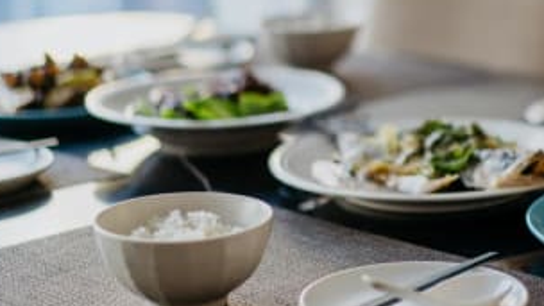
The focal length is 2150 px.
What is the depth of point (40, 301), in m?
1.475
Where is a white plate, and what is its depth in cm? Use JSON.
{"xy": [523, 135], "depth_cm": 182.1}
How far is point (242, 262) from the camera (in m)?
1.424
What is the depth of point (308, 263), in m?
1.534
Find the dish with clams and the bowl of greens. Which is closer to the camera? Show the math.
Dish with clams: at (433, 160), depth ≈ 168.9 cm
Bowl of greens: at (217, 106), depth ≈ 188.5 cm
Depths: 168.9 < 188.5
Closer: dish with clams
